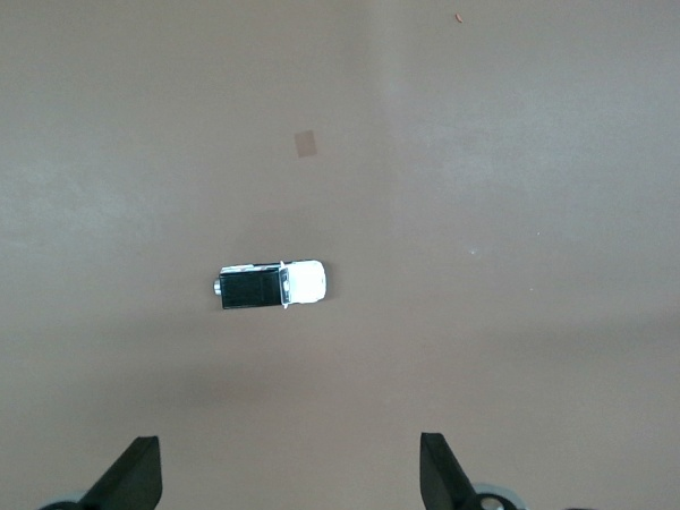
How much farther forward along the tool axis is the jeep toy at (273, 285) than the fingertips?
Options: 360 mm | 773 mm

360 mm

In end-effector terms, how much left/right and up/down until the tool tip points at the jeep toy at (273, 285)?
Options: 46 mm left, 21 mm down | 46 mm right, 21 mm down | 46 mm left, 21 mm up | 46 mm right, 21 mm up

46 mm left, 21 mm up

